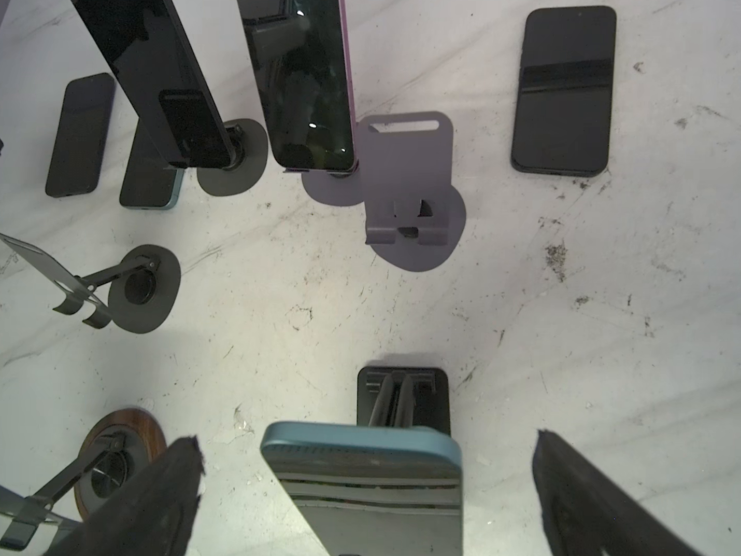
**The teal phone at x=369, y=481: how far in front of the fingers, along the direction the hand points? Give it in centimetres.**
1.6 cm in the pointing direction.

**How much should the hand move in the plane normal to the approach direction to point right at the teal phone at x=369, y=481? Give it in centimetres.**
The gripper should go 0.4 cm to the right and 3.9 cm down.

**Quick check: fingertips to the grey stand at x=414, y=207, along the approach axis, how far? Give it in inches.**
About 6.6 in.

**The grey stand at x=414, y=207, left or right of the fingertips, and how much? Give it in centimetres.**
About 3.9 cm to the right.

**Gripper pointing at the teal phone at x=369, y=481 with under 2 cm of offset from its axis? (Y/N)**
N

